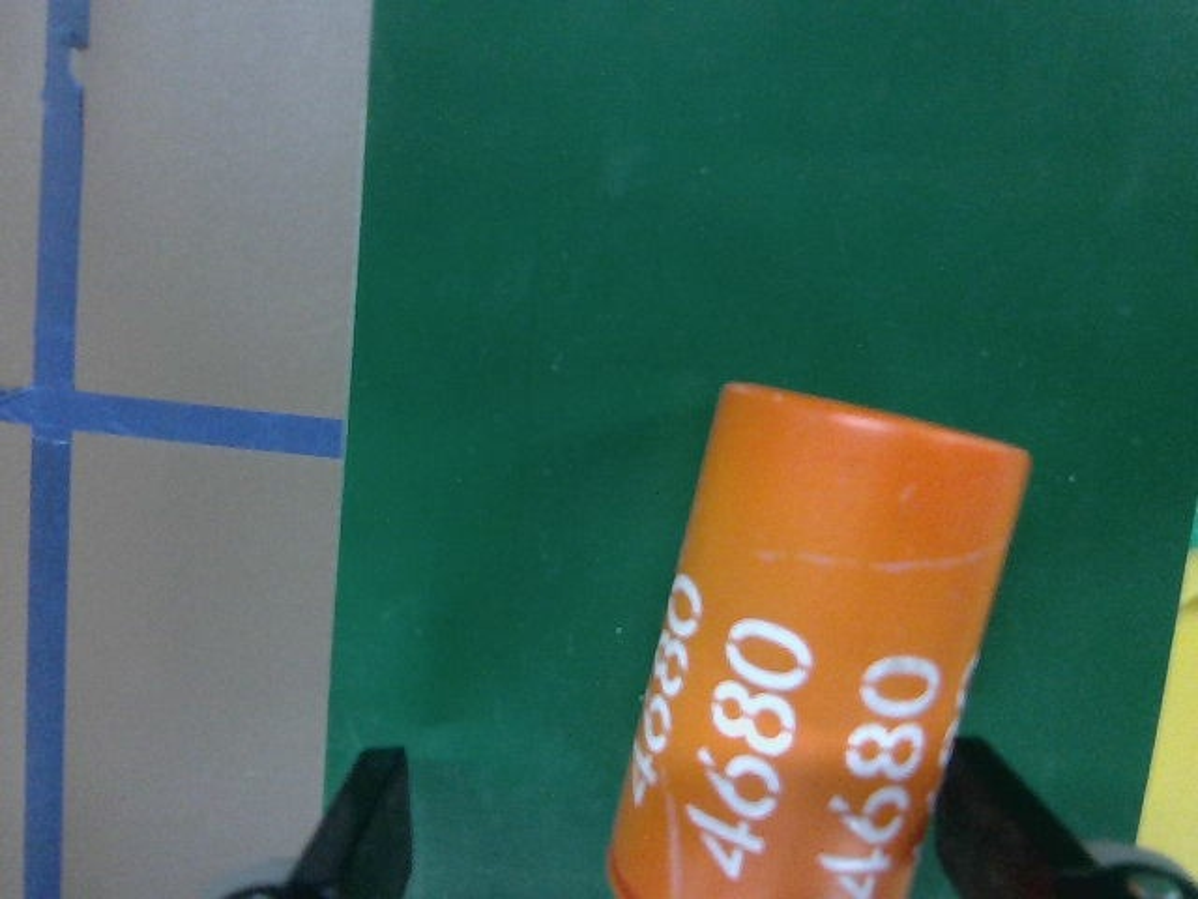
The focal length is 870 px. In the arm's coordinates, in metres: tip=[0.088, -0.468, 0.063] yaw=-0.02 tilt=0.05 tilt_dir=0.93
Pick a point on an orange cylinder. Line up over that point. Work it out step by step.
Orange cylinder: pixel (847, 542)
Going straight down, the gripper lands at: (666, 763)
Gap right in the picture ≈ 0.020 m
Gap up in the picture ≈ 0.047 m
Picture right, in the arm's axes = (cos(yaw), sin(yaw)) = (cos(-0.02), sin(-0.02)) = (1.000, -0.020)
Picture up, in the arm's axes = (-sin(yaw), cos(yaw)) = (0.020, 1.000)
Move = gap right × picture right + gap up × picture up = 0.020 × (1.000, -0.020) + 0.047 × (0.020, 1.000) = (0.021, 0.047) m
Target = tip + move = (0.088, -0.468) + (0.021, 0.047) = (0.109, -0.421) m
Length of the move = √(0.021² + 0.047²) = 0.051 m
Lined up before moving (within 0.02 m)? 0.051 ≥ 0.02, so no
